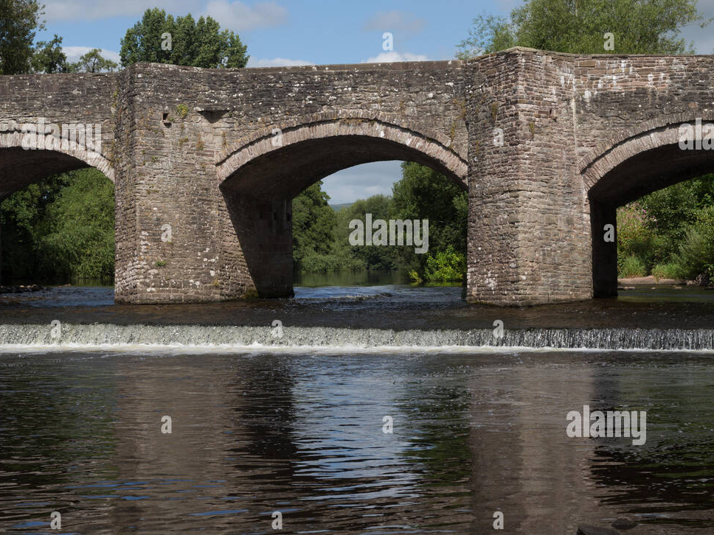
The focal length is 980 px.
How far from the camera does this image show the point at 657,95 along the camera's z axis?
1927 centimetres

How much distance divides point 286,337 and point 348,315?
3211 mm

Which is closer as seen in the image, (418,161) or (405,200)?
(418,161)

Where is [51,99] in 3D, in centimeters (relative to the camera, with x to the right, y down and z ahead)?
(-712, -393, 2312)

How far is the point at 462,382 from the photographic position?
10896 millimetres

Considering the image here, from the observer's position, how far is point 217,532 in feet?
16.0

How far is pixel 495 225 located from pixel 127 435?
42.1 feet

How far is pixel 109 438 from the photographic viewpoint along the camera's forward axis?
7.73 meters

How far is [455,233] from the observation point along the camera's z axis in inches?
1508

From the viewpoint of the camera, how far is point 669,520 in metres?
4.95

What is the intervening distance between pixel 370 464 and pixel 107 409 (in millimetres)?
3700

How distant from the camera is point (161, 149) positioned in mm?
21903

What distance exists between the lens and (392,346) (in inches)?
595

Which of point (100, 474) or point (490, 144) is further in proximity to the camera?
point (490, 144)

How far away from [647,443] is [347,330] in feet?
28.9

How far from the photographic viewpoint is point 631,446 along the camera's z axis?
7086 millimetres

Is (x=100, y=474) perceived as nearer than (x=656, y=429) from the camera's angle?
Yes

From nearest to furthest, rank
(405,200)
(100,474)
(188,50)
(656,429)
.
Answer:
(100,474) < (656,429) < (405,200) < (188,50)

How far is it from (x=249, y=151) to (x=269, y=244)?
4.17m

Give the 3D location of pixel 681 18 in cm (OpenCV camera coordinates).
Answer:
(1318, -1013, 3951)

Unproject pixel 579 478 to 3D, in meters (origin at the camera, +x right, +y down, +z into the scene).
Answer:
(1.38, 1.31, 6.06)

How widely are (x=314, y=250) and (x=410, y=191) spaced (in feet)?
94.4

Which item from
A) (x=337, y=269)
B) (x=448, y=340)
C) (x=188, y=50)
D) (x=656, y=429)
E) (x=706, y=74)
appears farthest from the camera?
(x=337, y=269)
